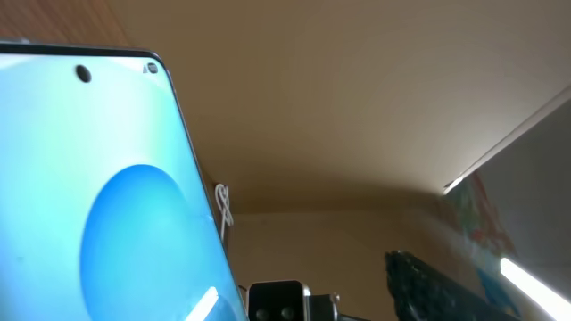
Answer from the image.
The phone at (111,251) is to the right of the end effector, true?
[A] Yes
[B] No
[B]

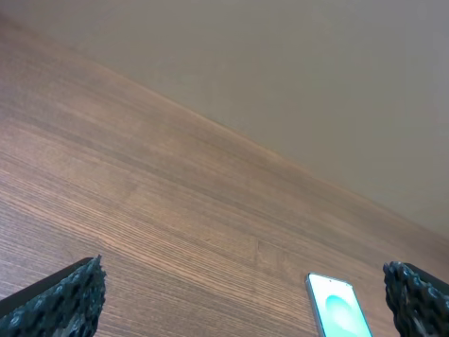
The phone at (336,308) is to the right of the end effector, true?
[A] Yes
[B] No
[A]

